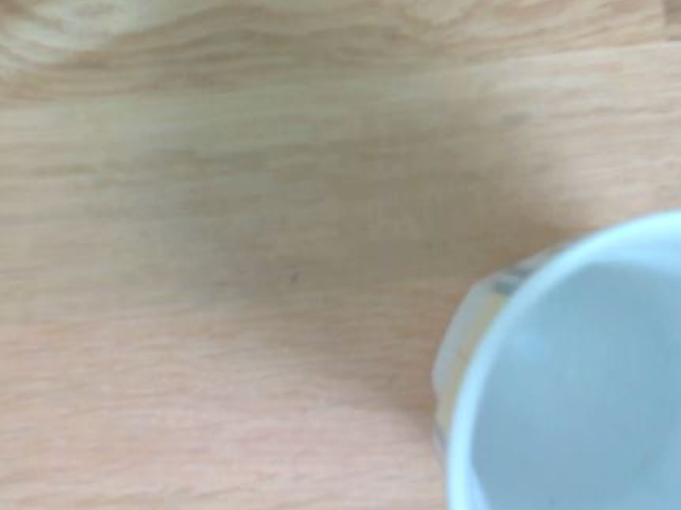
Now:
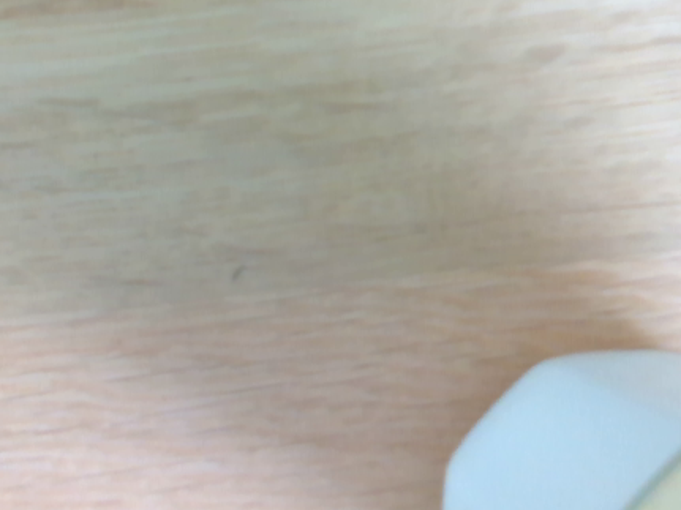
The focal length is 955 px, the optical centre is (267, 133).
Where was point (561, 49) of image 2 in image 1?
[526, 116]
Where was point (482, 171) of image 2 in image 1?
[472, 203]
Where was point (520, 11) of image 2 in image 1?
[496, 89]
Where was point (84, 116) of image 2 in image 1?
[184, 162]
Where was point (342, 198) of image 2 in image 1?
[370, 222]
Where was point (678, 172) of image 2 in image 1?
[614, 205]
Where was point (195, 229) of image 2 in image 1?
[263, 245]
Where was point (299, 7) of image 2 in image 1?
[339, 85]
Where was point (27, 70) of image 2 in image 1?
[145, 129]
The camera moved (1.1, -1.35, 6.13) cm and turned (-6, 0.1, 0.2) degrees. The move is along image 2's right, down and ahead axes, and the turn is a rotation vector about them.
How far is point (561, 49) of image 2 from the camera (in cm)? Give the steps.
Same point in image 1: (526, 116)
Lens distortion: small
Corrected for the turn = (526, 116) rotated by (6, -0.1, -0.2) degrees = (526, 15)
Shift in x = 526 - 561 = -35 px
Pixels from centre = 526 - 267 = 259 px
Depth = (focal length · move right - pixels from centre · move ahead) / shift = (955 · 1.1 - 259 · 6.13) / (-35) = (1050.5 - 1587.67) / (-35) = -537.17 / (-35) = 15.3 cm
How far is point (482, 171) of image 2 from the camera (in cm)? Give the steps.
Same point in image 1: (472, 203)
Lens distortion: small
Corrected for the turn = (472, 203) rotated by (6, -0.1, -0.2) degrees = (470, 102)
Shift in y = 102 - 171 = -69 px
Pixels from centre = 102 - 133 = -31 px
Depth = (focal length · move down - pixels from centre · move ahead) / shift = (955 · (-1.35) - (-31) · 6.13) / (-69) = (-1289.25 - (-190.03)) / (-69) = -1099.22 / (-69) = 15.9 cm
